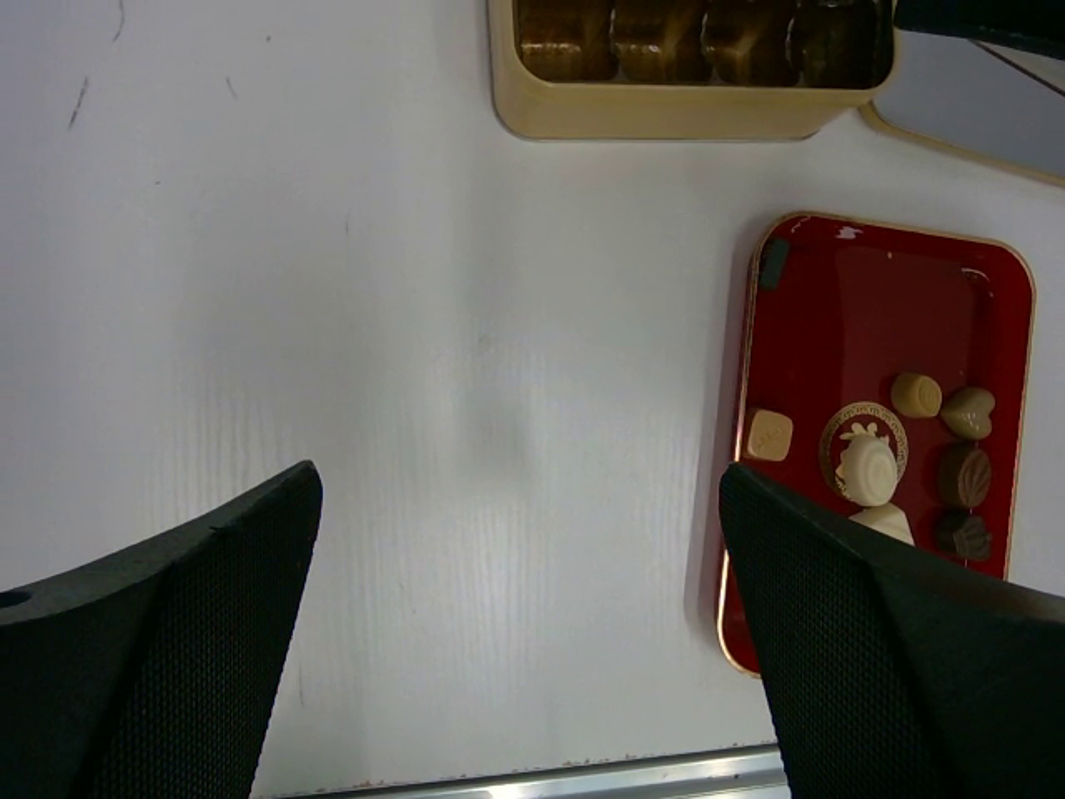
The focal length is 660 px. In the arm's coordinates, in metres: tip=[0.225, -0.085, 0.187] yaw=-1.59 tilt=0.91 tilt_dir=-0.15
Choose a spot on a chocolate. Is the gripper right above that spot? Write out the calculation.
Chocolate: at (962, 536)
Where the gripper would land: (463, 449)
Gap right in the picture ≈ 0.267 m
Gap up in the picture ≈ -0.048 m
Picture right, in the arm's axes = (cos(yaw), sin(yaw)) = (cos(-1.59), sin(-1.59)) = (-0.019, -1.000)
Picture up, in the arm's axes = (-sin(yaw), cos(yaw)) = (1.000, -0.019)
Move = gap right × picture right + gap up × picture up = 0.267 × (-0.019, -1.000) + (-0.048) × (1.000, -0.019) = (-0.053, -0.266) m
New position = tip + move = (0.225, -0.085) + (-0.053, -0.266) = (0.172, -0.351) m
Length of the move = √((-0.053)² + (-0.266)²) = 0.271 m
Lined up (within 0.02 m)? 0.271 ≥ 0.02, so no
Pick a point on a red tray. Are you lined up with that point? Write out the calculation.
Red tray: at (871, 303)
Where the gripper would land: (463, 449)
Gap right in the picture ≈ 0.220 m
Gap up in the picture ≈ 0.078 m
Picture right, in the arm's axes = (cos(yaw), sin(yaw)) = (cos(-1.59), sin(-1.59)) = (-0.019, -1.000)
Picture up, in the arm's axes = (-sin(yaw), cos(yaw)) = (1.000, -0.019)
Move = gap right × picture right + gap up × picture up = 0.220 × (-0.019, -1.000) + 0.078 × (1.000, -0.019) = (0.074, -0.221) m
New position = tip + move = (0.225, -0.085) + (0.074, -0.221) = (0.299, -0.306) m
Length of the move = √(0.074² + (-0.221)²) = 0.233 m
Lined up (within 0.02 m)? 0.233 ≥ 0.02, so no
